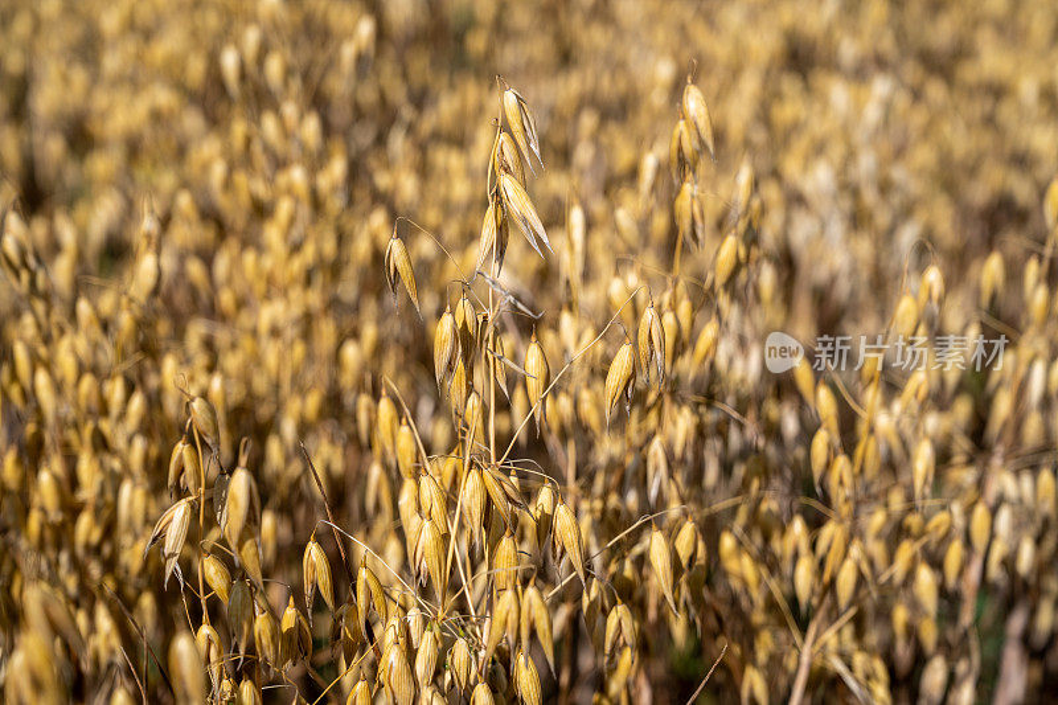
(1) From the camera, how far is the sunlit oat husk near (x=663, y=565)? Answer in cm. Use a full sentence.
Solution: The sunlit oat husk near (x=663, y=565) has a depth from the camera of 26.3 cm.
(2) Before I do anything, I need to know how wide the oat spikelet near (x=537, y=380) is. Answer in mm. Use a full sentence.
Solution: The oat spikelet near (x=537, y=380) is roughly 6 mm across.
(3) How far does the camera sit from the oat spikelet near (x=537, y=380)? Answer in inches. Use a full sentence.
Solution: Looking through the camera, the oat spikelet near (x=537, y=380) is about 10.2 in away.
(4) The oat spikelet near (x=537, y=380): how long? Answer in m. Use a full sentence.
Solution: The longest measurement of the oat spikelet near (x=537, y=380) is around 0.024 m.
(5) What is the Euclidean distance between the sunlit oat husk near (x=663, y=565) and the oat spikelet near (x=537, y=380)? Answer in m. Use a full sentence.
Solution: The distance separating the sunlit oat husk near (x=663, y=565) and the oat spikelet near (x=537, y=380) is roughly 0.053 m.
